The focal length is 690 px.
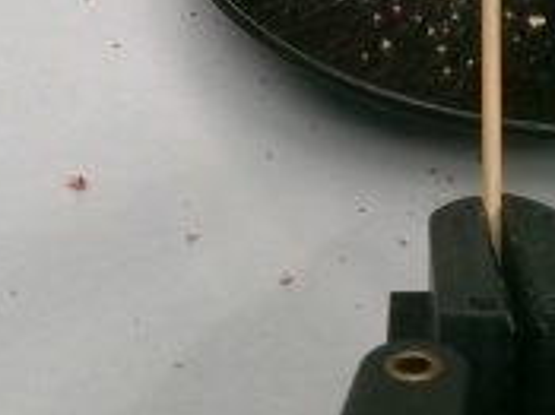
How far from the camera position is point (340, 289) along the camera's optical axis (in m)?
0.148

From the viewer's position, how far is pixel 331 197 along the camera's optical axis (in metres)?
0.163

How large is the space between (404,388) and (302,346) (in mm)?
77

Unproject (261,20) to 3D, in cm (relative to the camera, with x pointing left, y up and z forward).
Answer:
(0.3, 4.4, 16.7)

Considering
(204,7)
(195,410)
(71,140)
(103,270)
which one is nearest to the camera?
(195,410)

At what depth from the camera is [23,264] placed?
16.2cm

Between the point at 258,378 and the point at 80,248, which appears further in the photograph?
the point at 80,248

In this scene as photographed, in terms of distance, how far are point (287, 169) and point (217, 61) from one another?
4.3 centimetres

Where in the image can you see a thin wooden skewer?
(493,26)

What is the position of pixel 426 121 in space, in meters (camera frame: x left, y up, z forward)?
(-0.038, 0.022, 0.173)

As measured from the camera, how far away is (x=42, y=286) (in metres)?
0.158

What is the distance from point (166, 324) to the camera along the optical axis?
14.9 cm

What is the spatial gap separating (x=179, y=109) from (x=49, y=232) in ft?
0.145

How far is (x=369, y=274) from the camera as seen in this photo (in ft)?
0.490

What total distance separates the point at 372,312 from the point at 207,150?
0.060 m

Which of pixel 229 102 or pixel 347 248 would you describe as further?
pixel 229 102

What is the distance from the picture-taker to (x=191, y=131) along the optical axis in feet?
0.590

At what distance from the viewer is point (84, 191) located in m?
0.172
